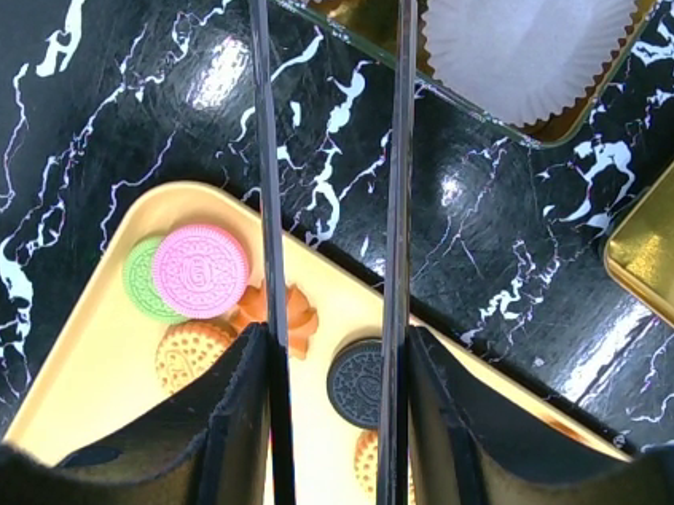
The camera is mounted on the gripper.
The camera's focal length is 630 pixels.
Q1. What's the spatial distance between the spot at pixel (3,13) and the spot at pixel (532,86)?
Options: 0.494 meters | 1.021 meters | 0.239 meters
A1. 0.239 meters

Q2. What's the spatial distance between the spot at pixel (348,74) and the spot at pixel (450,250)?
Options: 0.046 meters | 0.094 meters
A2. 0.094 meters

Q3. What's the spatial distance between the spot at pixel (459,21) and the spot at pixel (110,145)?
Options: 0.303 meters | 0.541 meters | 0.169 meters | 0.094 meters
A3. 0.169 meters

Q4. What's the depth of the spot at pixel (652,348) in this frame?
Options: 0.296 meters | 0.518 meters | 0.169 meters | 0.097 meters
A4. 0.296 meters

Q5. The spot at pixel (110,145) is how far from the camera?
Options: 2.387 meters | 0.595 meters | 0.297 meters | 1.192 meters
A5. 0.297 meters

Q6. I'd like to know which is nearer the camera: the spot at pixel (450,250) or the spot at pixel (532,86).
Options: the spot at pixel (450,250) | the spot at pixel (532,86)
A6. the spot at pixel (532,86)

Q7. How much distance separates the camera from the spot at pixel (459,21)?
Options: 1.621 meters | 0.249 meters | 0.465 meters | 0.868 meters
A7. 0.249 meters

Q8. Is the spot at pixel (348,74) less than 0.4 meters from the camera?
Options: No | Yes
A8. Yes

